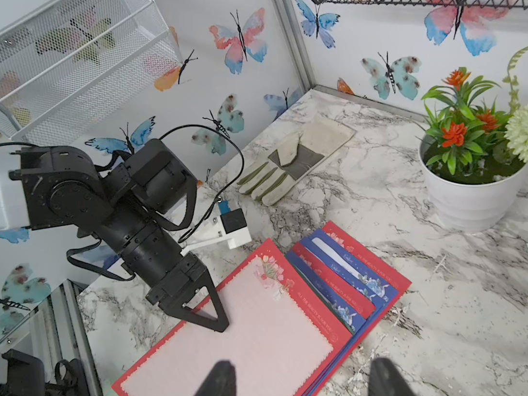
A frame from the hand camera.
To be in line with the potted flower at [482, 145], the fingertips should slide 215 millimetres to the right.
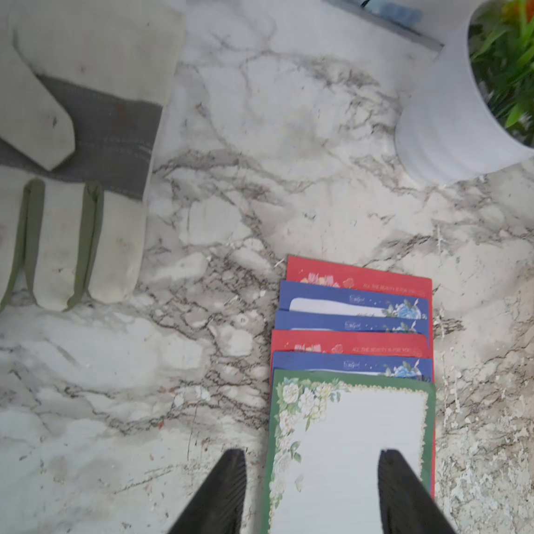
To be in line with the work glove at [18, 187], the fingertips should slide 195 millimetres to the left.
